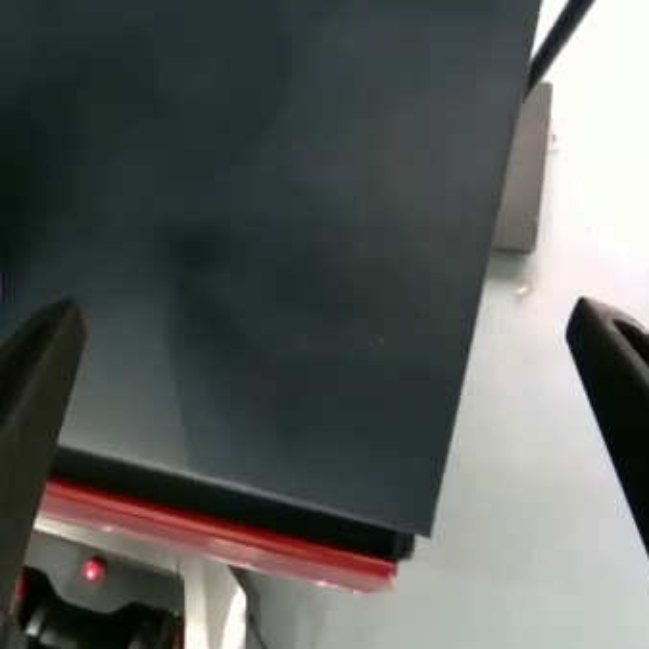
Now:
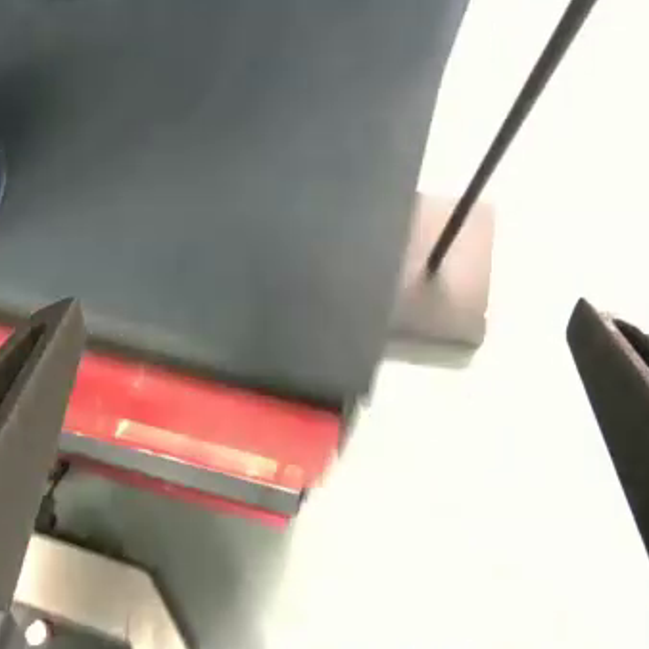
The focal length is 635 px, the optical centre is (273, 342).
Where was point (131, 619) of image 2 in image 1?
[188, 553]
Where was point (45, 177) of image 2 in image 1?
[45, 264]
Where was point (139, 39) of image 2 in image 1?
[145, 57]
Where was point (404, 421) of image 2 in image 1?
hidden
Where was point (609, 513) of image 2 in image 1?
out of view
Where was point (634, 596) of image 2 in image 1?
out of view
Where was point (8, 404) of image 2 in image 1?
on the gripper
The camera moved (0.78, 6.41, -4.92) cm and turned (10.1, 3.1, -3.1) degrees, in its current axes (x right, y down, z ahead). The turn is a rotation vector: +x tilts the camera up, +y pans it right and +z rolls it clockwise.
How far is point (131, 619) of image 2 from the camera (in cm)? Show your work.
Same point in image 1: (188, 553)
Lens distortion: small
Without the rotation = (188, 553) rotated by (-10.1, -3.1, 3.1) degrees = (129, 683)
Parallax in y = 683 - 619 = 64 px
Pixels from centre = 683 - 342 = 341 px
Depth = (focal length · move down - pixels from centre · move ahead) / parallax = (635 · 6.41 - 341 · (-4.92)) / 64 = (4070.35 - (-1677.72)) / 64 = 5748.07 / 64 = 89.8 cm
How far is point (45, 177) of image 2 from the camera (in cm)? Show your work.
Same point in image 1: (45, 264)
Lens distortion: small
Without the rotation = (45, 264) rotated by (-10.1, -3.1, 3.1) degrees = (9, 363)
Parallax in y = 363 - 177 = 186 px
Pixels from centre = 363 - 342 = 21 px
Depth = (focal length · move down - pixels from centre · move ahead) / parallax = (635 · 6.41 - 21 · (-4.92)) / 186 = (4070.35 - (-103.32)) / 186 = 4173.67 / 186 = 22.4 cm
